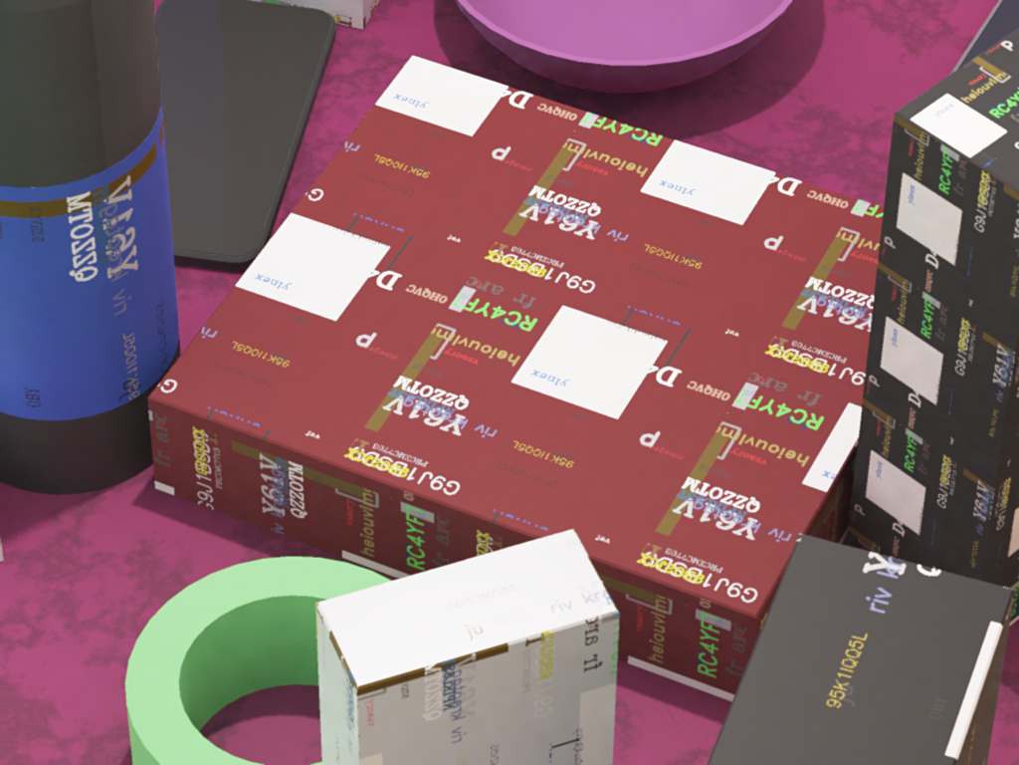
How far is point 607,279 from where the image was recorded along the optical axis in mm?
1397

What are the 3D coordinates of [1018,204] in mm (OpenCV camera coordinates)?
(162, -57, 1180)

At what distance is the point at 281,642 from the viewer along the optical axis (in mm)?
1304

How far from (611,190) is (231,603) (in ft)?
0.824

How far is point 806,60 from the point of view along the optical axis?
156.4cm

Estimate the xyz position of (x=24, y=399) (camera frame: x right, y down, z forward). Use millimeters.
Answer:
(-177, 6, 1349)

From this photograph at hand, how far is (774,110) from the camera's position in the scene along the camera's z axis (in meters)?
1.541

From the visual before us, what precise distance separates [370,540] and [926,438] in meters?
0.210

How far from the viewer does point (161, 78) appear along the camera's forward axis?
1.539m

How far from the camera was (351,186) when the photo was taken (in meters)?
1.432

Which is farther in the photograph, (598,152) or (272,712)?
(598,152)

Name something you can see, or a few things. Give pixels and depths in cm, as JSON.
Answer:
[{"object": "phone", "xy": [234, 119], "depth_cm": 152.2}]

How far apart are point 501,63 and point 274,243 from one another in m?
0.193

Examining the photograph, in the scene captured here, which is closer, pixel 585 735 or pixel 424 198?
pixel 585 735

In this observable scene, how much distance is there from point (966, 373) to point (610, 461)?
0.148 meters

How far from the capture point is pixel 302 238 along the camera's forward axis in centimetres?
141.1

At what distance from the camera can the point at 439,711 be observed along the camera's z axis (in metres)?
1.123
